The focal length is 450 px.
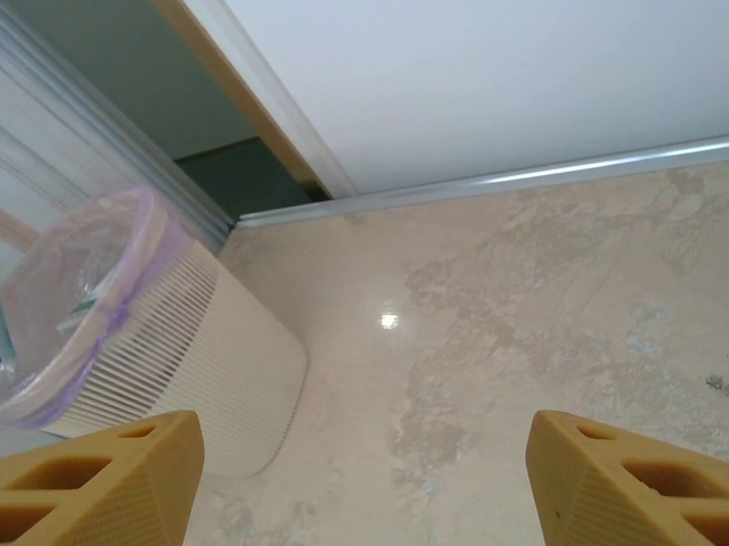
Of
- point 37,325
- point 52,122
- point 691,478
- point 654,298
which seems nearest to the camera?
point 691,478

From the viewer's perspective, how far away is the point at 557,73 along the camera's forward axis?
568 mm

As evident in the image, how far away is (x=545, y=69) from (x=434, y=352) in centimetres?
38.6

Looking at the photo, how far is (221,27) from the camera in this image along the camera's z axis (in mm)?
664

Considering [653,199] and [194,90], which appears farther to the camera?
[194,90]

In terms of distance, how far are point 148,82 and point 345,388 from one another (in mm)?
2942

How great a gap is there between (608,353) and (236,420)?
403mm

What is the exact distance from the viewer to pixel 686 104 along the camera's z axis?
1.803ft

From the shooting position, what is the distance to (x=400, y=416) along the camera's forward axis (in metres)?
0.511

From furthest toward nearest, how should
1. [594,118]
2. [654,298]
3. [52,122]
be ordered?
1. [52,122]
2. [594,118]
3. [654,298]

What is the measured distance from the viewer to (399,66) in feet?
2.069

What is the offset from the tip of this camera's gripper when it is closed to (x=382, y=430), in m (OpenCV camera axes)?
(0.023, 0.150, 0.418)

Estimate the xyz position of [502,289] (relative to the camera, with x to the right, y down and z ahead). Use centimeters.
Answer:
(17.1, 2.3, 54.3)

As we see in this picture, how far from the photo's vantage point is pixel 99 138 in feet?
2.561

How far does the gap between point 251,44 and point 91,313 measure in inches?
19.33

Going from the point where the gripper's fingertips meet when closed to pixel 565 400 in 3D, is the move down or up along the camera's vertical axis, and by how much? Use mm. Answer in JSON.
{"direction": "down", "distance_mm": 94}

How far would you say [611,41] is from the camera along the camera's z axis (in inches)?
20.41

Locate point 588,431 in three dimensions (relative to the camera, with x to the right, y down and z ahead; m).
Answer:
(0.041, 0.029, 0.081)

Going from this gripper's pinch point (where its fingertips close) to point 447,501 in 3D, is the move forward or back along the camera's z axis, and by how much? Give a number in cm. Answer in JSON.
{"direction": "forward", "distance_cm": 34.2}

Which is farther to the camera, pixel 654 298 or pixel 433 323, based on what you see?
pixel 433 323

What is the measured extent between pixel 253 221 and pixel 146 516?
888 mm

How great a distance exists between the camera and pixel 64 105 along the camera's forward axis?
736 mm

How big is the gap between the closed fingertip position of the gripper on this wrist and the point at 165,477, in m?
0.039

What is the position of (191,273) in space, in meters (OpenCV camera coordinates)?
(-0.175, 0.003, 0.462)

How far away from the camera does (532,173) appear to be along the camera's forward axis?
62.9cm

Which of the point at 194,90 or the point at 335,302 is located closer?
the point at 335,302
